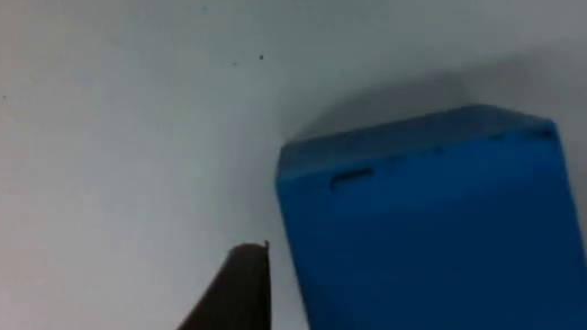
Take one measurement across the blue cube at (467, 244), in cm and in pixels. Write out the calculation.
True size ≈ 4.9 cm
Endpoints: (297, 278), (577, 223)
Size in pixels = sqrt((577 - 297)^2 + (278 - 223)^2) = 285 px
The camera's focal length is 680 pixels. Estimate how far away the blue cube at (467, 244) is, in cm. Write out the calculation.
Distance from the camera = focal length * true size / size in pixels = 680 * 4.9 / 285 = 11.7 cm
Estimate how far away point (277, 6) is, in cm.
16.5
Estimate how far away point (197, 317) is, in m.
0.091
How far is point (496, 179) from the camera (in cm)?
11.9
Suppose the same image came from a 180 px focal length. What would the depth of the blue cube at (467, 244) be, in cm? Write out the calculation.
Distance from the camera = focal length * true size / size in pixels = 180 * 4.9 / 285 = 3.1 cm
